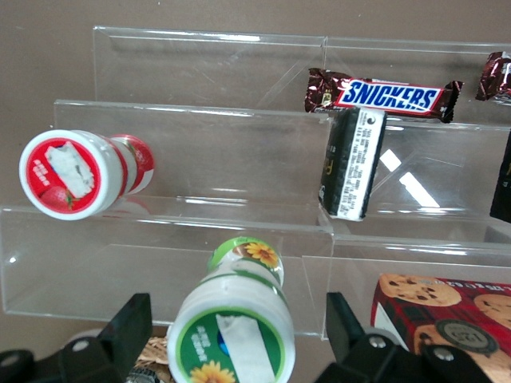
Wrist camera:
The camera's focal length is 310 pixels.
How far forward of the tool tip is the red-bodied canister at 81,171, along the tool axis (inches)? Approx. 1.2 in.
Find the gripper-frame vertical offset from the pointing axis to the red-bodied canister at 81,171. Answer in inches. The gripper should go 2.4 in up.
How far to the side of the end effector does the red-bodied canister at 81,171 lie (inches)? Maybe 3.7 in left.
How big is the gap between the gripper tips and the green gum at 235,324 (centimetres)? I estimate 3.1 cm.
